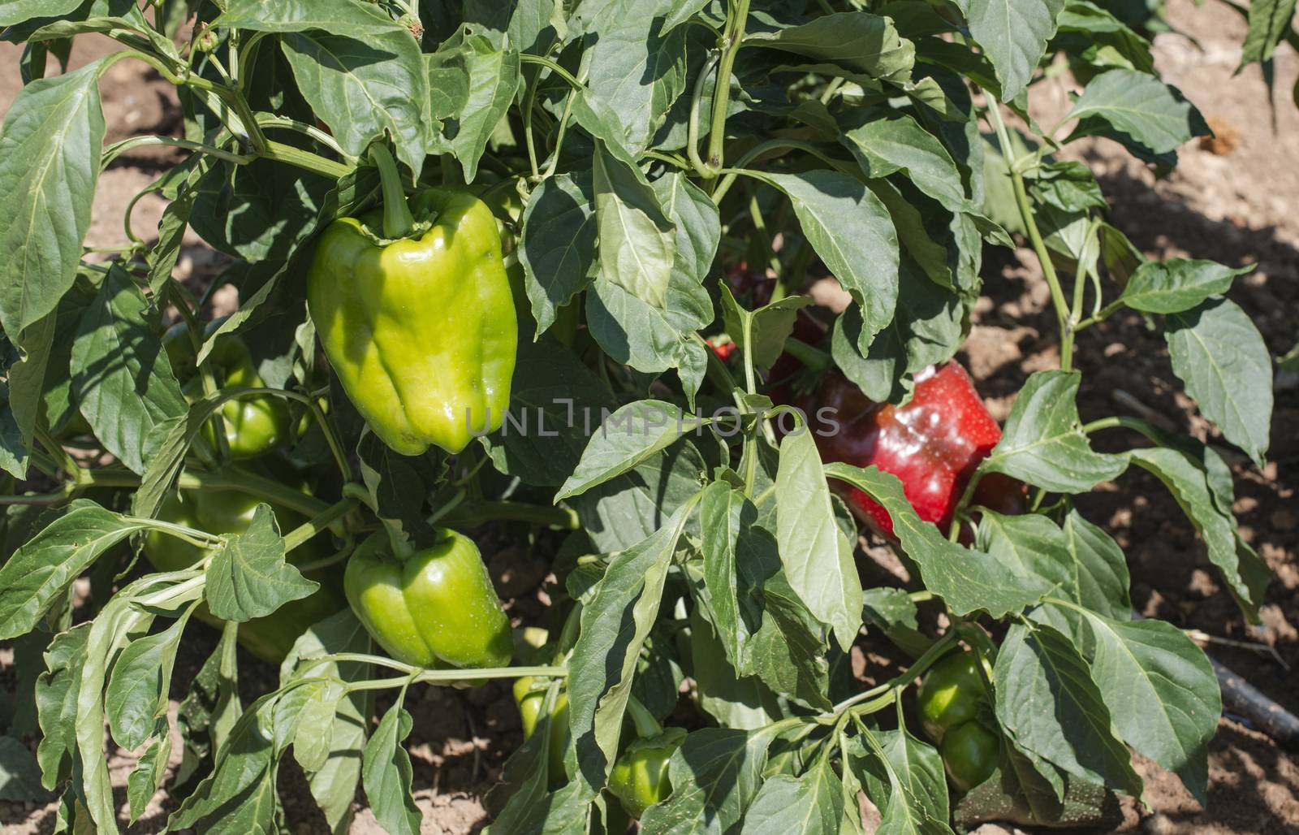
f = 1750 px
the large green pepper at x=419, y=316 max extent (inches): 4.6
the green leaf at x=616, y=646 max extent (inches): 4.4
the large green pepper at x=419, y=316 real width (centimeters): 7.5
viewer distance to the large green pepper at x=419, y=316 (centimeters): 66.8
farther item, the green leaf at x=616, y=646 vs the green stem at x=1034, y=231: green stem
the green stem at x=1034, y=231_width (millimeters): 6
